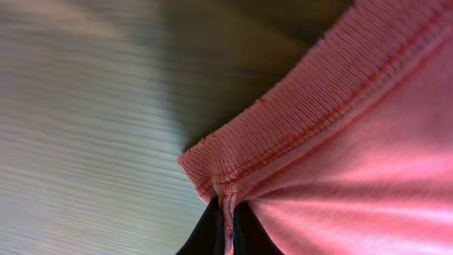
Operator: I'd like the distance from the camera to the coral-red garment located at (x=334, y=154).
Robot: 7.6 cm
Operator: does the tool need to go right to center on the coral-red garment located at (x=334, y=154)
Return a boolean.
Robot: True
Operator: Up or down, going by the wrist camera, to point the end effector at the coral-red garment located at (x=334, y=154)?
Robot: Up
